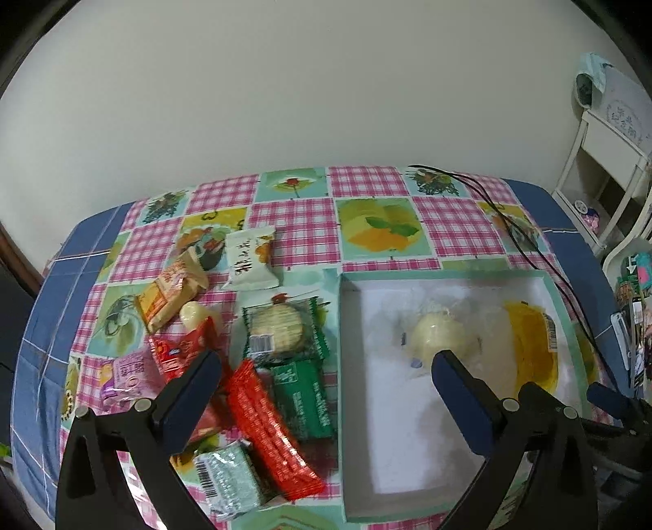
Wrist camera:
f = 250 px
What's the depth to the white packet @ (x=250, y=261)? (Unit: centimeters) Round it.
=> Approx. 28 centimeters
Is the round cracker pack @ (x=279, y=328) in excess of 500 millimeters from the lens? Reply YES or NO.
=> NO
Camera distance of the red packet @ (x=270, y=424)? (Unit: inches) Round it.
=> Approx. 6 inches
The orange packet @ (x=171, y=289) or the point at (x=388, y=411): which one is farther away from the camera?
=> The orange packet @ (x=171, y=289)
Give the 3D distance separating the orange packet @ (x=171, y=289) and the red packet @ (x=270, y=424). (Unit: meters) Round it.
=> Approx. 0.19 meters
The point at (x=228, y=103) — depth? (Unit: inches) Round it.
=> Approx. 13 inches
